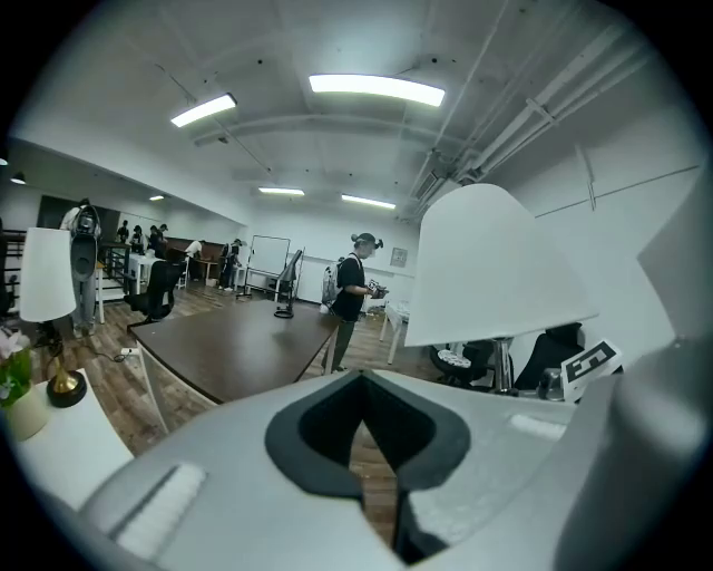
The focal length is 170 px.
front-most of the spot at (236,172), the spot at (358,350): The spot at (358,350)
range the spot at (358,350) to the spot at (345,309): 122 cm
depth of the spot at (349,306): 158 cm
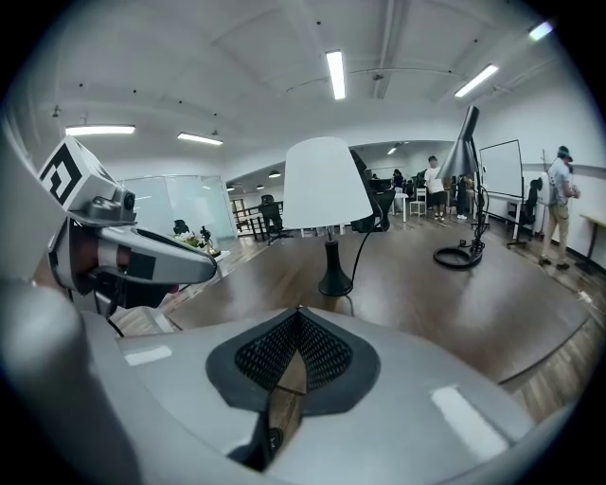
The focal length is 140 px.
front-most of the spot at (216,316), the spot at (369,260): The spot at (216,316)
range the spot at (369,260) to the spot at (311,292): 25 cm
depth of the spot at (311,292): 38 cm
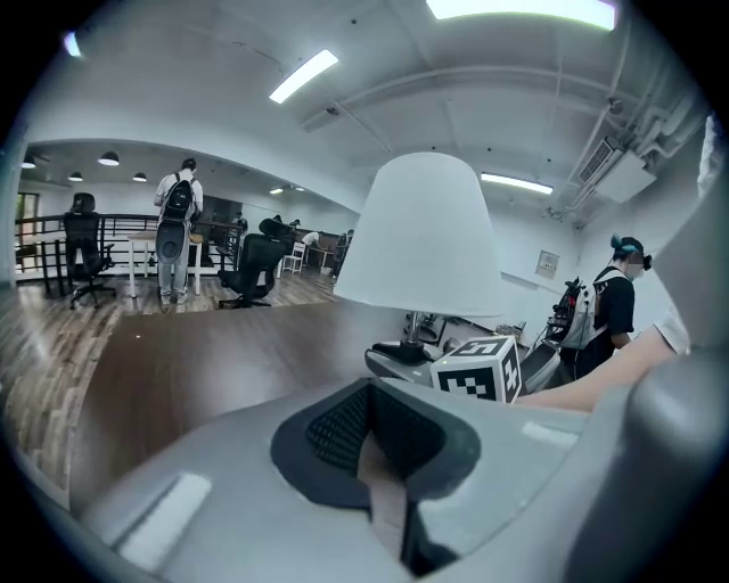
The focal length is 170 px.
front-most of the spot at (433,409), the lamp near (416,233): The spot at (433,409)
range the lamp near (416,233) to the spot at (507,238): 435 cm
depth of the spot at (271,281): 170 cm
